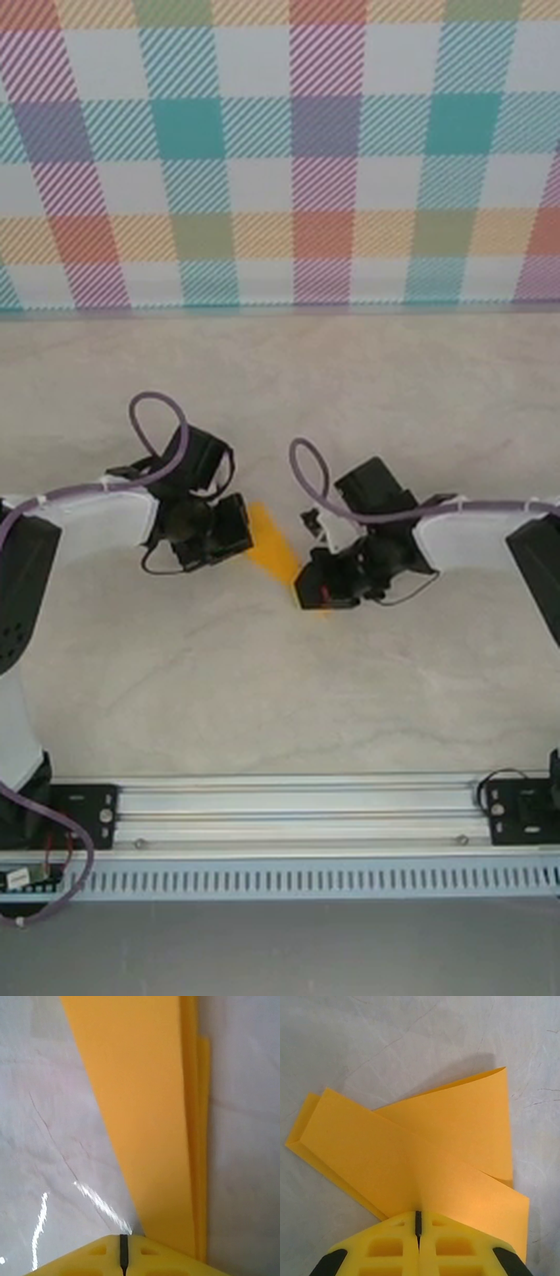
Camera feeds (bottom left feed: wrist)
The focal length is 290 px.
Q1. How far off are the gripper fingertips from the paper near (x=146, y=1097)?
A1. 51 mm.

